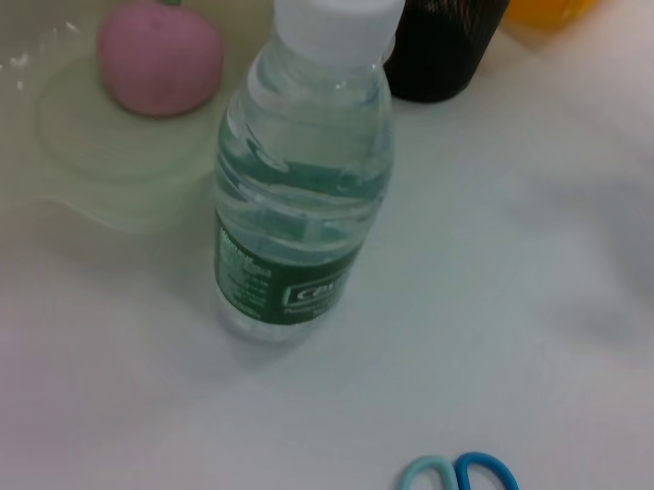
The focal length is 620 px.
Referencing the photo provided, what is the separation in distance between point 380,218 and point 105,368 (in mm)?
155

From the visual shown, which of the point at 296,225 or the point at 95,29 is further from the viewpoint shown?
the point at 95,29

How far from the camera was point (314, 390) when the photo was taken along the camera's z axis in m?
0.279

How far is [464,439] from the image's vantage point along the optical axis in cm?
27.9

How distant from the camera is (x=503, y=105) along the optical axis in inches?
15.41

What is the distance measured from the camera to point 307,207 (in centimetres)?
19.4

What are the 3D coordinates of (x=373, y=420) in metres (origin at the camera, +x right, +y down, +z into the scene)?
(0.024, 0.076, 0.277)

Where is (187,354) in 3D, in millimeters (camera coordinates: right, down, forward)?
(-59, 48, 279)

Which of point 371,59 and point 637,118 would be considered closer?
point 371,59

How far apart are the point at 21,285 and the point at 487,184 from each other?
9.73 inches

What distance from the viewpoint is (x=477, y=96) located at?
0.392 metres

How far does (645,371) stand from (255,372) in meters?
0.192

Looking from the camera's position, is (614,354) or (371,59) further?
(614,354)

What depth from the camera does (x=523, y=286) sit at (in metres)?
0.324

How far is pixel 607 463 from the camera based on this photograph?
283 mm

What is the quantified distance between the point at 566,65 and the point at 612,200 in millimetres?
110

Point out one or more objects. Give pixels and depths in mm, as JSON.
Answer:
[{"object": "bottle", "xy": [301, 204], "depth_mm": 193}]

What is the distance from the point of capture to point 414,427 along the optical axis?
0.278m
